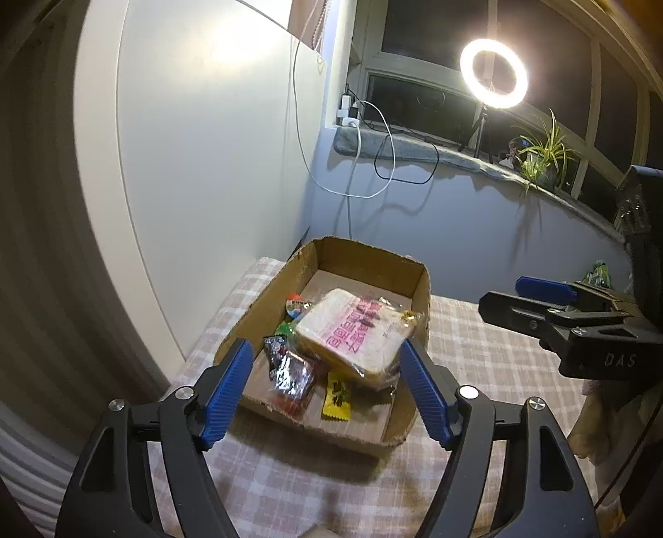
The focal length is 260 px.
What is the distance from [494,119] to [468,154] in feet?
2.366

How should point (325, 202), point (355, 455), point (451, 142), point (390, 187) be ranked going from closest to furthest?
point (355, 455) < point (390, 187) < point (325, 202) < point (451, 142)

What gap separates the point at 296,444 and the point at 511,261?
0.881 m

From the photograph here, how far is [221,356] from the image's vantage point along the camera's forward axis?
199 mm

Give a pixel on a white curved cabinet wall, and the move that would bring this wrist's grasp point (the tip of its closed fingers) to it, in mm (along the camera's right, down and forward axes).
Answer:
[199,165], offset (-130, -147, 89)

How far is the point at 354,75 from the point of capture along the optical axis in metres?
1.043

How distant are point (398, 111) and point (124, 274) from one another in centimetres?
148.3

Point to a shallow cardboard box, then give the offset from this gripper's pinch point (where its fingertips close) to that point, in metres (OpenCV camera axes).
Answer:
[373,265], offset (0.068, -0.049, 0.241)

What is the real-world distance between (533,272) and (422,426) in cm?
85.5

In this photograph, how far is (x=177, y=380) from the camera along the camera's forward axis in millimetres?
224

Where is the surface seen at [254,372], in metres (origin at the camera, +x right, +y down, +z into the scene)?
(-0.076, 0.102, 0.245)

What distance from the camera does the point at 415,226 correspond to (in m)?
0.749

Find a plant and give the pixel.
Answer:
(543,152)

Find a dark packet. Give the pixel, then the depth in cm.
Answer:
(287, 372), 21.7 cm

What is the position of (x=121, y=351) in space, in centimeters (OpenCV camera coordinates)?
(-23.8, 9.0, 21.4)

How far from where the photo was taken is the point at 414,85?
106.3cm

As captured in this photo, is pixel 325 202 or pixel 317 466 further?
pixel 325 202

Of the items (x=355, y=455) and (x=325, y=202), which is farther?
(x=325, y=202)

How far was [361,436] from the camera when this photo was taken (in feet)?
0.657

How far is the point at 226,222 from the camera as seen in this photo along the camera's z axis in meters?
0.310

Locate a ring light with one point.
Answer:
(492, 74)

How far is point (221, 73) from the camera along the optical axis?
18.9cm
